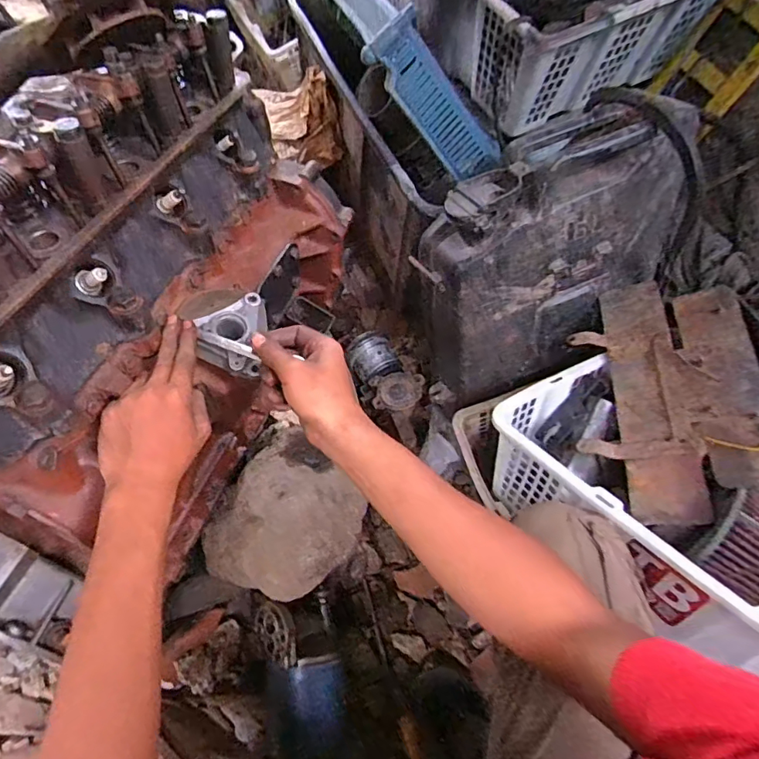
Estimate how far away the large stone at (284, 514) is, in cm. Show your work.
Edges: (210, 575), (327, 457)
Actual size ≈ 23.1 cm
Size in the image = sqrt((327 - 210)^2 + (575 - 457)^2) = 166 px
Focal length ≈ 500 px
Distance from the camera = focal length * actual size / size in the image = 500 * 23.1 / 166 = 69.6 cm
